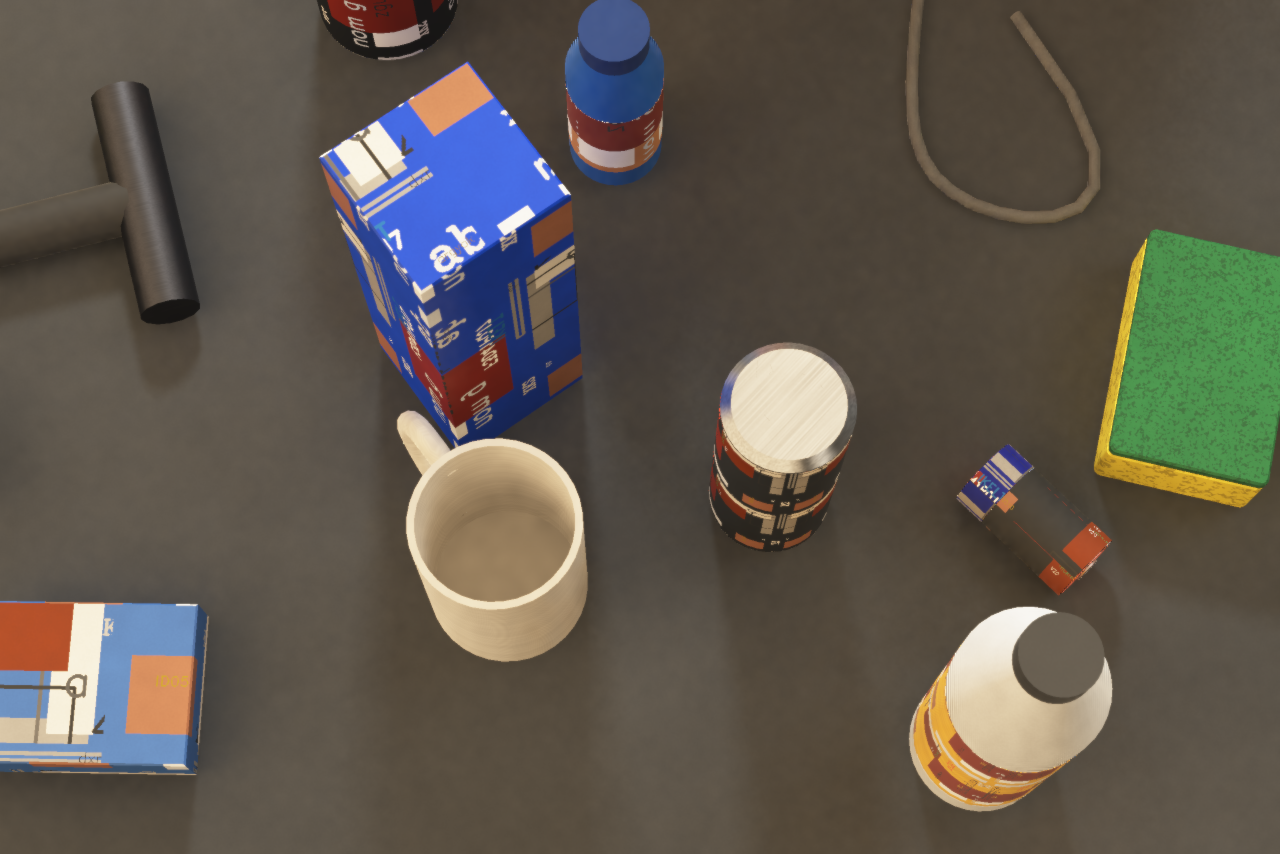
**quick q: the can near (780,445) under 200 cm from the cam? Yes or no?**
yes

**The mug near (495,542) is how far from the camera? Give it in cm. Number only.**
96.5

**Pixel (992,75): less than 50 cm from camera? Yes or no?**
no

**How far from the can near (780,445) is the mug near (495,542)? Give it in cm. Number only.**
17.5

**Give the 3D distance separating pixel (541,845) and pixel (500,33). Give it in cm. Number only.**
38.0

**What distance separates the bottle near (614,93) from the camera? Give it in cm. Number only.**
93.6

